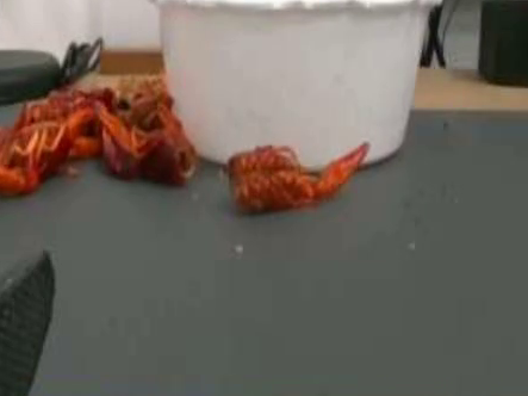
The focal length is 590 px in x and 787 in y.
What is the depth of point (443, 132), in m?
0.50
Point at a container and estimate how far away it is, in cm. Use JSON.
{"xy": [304, 66], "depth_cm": 36.9}
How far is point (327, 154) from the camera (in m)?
0.40
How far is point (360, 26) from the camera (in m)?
0.36
